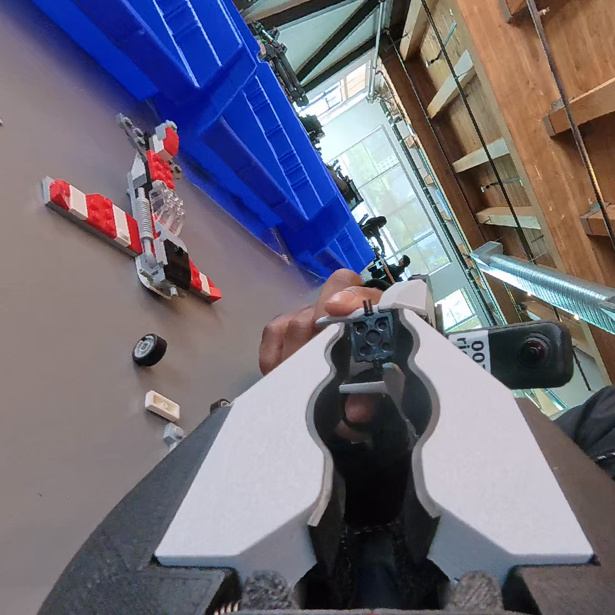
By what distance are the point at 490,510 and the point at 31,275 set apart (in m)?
0.19

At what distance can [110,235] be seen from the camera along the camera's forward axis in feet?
0.78

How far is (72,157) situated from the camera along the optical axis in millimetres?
262

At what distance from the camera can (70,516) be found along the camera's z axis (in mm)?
132

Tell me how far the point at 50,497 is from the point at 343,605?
0.582ft

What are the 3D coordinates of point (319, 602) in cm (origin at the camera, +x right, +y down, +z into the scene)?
(0.6, 16.0, 20.6)

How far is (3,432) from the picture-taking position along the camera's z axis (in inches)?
5.25

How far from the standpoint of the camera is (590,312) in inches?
152.77

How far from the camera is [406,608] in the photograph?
23.5 centimetres

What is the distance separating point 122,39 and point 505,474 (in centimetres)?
39.3

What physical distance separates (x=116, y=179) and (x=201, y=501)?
264 millimetres

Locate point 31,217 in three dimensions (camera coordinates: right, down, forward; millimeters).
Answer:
(-114, -35, 203)

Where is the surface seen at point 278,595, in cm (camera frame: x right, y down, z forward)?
(-0.4, 4.0, 5.4)

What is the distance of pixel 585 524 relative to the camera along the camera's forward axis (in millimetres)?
58

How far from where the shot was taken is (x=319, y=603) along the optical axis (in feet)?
0.68

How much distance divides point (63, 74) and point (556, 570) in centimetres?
37.0

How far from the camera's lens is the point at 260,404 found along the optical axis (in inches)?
3.72
